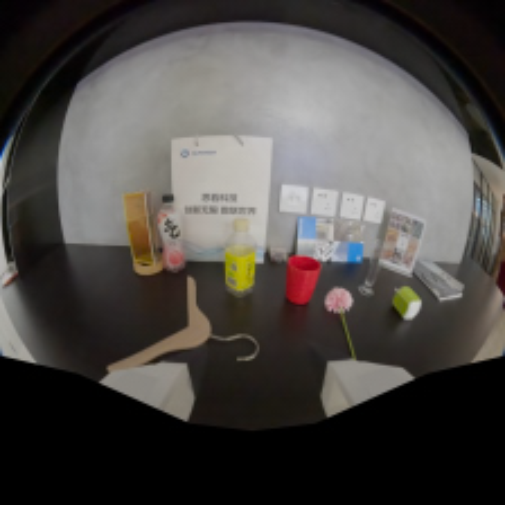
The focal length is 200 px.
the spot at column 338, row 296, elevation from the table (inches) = 1.3
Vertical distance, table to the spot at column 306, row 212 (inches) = 5.8
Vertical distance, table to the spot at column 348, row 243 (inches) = 2.4
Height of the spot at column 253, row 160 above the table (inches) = 11.4
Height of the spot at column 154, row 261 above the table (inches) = 1.2
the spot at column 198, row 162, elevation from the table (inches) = 11.2
